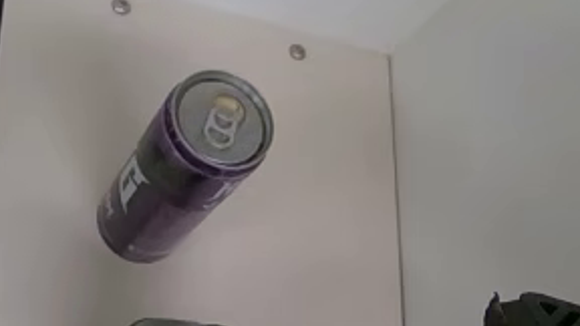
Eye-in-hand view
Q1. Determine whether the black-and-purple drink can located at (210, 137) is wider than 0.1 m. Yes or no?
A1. no

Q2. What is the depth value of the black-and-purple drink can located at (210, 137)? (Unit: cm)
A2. 38.8

